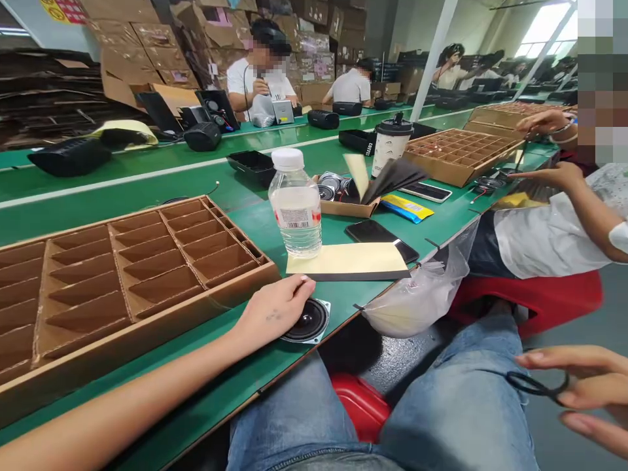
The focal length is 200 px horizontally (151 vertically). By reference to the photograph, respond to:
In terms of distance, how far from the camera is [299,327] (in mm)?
255

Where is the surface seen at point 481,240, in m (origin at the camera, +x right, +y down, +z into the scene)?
(0.540, 0.022, 0.607)

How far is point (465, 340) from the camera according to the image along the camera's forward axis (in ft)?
2.02

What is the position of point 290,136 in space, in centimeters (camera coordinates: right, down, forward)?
(-15.0, -88.2, 138.4)

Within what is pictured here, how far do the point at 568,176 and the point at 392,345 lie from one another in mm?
949

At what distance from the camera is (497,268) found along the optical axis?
582 mm

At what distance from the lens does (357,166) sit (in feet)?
1.39

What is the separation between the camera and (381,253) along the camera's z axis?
347mm

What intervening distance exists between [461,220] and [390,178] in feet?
0.70

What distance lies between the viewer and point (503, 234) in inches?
22.48

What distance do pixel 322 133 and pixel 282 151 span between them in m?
1.33

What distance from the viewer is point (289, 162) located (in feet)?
0.71

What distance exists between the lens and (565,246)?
18.65 inches

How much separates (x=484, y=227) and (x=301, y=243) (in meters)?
0.66

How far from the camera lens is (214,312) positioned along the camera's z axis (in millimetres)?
281

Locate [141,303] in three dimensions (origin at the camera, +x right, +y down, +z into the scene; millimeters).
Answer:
(-215, 113, 279)
